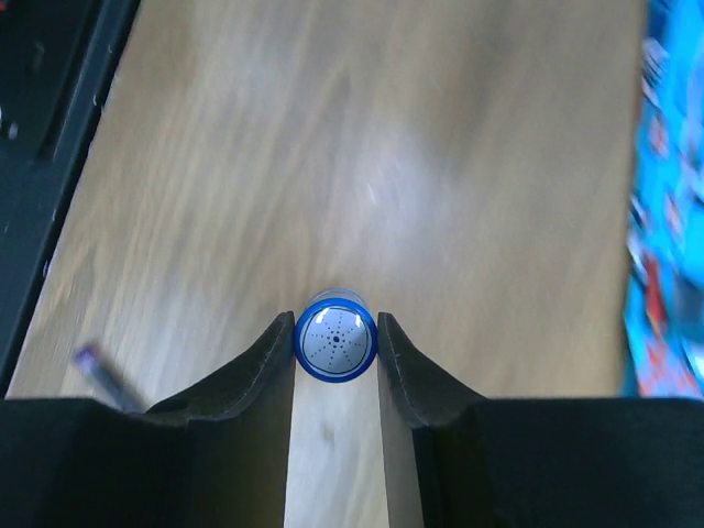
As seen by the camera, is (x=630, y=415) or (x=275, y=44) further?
(x=275, y=44)

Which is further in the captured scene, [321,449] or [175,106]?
[175,106]

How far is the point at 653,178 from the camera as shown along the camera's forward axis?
0.759 ft

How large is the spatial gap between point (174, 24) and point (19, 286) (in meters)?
0.151

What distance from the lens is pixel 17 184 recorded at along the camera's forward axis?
208 millimetres

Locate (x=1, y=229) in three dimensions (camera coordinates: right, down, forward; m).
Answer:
(-0.173, -0.018, 0.209)

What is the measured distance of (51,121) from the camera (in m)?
0.205

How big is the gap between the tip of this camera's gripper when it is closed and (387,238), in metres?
0.089

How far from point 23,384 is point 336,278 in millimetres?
168

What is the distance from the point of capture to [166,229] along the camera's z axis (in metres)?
0.217

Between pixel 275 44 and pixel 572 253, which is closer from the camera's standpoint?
pixel 275 44

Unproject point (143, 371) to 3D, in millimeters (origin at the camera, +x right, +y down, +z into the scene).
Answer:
(-109, 54, 222)

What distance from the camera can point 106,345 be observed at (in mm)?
219

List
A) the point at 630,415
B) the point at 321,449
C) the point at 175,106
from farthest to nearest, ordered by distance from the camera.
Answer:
the point at 175,106
the point at 321,449
the point at 630,415

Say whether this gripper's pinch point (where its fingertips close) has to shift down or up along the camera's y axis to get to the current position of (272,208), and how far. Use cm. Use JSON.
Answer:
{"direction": "up", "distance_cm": 4.9}

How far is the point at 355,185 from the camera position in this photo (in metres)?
0.224

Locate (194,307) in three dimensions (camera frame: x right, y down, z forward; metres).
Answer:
(-0.083, 0.021, 0.222)

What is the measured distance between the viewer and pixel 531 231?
0.234 meters

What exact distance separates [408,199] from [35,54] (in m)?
0.192

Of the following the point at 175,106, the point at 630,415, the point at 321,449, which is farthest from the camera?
the point at 175,106

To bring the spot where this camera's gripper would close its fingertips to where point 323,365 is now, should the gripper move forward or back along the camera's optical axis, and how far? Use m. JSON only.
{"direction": "back", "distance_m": 0.039}

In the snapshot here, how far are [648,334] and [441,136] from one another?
0.506 ft

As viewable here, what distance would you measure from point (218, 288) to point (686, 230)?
25.5 centimetres

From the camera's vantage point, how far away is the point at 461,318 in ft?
0.770

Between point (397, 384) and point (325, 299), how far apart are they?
1.96 inches

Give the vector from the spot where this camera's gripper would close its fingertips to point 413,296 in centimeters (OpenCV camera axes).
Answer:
(3.7, -0.4, 8.2)

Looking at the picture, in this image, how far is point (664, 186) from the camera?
0.762 feet
